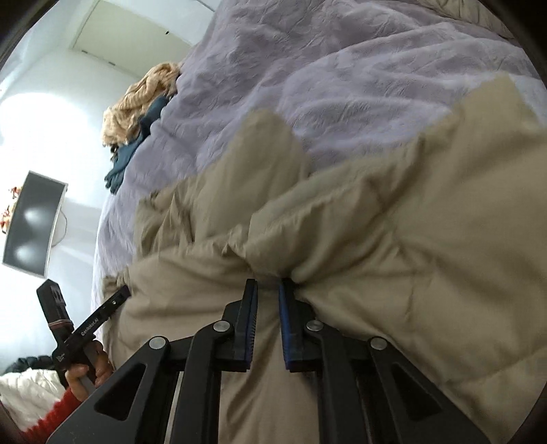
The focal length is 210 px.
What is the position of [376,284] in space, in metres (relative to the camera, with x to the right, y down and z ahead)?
(0.055, 0.026, 0.096)

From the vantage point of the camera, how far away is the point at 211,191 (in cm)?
16.3

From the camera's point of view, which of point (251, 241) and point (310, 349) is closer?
point (310, 349)

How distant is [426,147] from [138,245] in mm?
292

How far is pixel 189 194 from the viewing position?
21.8 cm

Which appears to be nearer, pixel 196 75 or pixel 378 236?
pixel 378 236

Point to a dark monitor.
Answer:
(34, 225)

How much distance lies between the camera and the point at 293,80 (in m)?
0.250

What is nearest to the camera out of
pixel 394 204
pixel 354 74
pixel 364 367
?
pixel 364 367

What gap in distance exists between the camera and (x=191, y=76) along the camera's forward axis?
0.344 m

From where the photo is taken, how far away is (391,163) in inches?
3.87

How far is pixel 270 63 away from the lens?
0.284 metres

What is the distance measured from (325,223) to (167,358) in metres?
0.093

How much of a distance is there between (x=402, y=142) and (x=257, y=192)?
0.405 feet

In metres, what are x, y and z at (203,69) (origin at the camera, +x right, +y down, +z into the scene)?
(-0.133, -0.333, 0.318)

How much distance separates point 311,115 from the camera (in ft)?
0.681

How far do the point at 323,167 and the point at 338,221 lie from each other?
0.097m

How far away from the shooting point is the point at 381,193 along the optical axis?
3.92 inches
